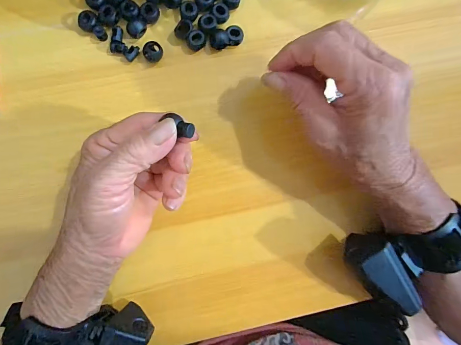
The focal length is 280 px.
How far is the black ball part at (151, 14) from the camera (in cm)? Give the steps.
Edge pixels: (149, 2), (149, 25)
True size ≈ 2.1 cm
Size in the image = 25 − 2 = 23 px
Distance from the camera = focal length × true size ÷ size in the image = 280 × 2.1 ÷ 23 = 25.6 cm
